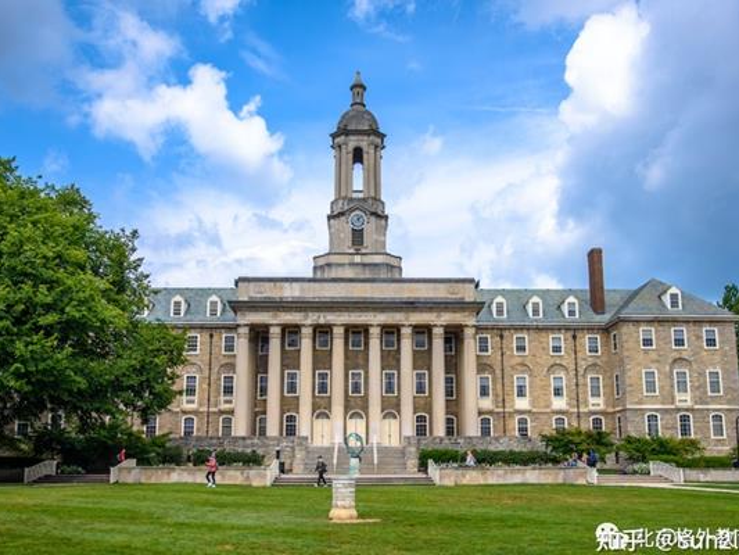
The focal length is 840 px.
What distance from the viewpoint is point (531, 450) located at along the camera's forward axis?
52.9 m

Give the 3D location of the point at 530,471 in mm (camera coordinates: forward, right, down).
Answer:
(41064, 7875, 9472)

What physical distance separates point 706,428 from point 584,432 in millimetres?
13586

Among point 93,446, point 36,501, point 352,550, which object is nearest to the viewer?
point 352,550

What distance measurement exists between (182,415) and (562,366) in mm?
29780

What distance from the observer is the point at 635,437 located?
5388 cm

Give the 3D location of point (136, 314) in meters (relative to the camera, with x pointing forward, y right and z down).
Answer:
(46.26, -12.87, 2.03)

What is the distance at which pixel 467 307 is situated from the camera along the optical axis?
59.4 metres

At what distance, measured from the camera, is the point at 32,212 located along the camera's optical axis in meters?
37.6

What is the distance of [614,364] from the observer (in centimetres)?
6452

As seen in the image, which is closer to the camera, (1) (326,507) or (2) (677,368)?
(1) (326,507)

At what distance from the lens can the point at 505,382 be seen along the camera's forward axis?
65.2 metres

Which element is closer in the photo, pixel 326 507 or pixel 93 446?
pixel 326 507

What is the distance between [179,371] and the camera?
65.2 metres

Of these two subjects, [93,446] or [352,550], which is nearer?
[352,550]

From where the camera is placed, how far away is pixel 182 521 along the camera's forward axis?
66.5 feet

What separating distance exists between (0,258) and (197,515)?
62.3ft

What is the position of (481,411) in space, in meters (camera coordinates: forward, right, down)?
(64.72, 8.67, 10.33)

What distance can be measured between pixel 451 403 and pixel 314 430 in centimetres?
1064

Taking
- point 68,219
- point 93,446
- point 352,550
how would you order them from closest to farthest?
point 352,550 < point 68,219 < point 93,446

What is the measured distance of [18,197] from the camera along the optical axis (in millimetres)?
37654

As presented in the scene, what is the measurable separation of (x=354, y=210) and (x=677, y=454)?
1165 inches

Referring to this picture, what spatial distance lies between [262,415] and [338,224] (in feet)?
52.4
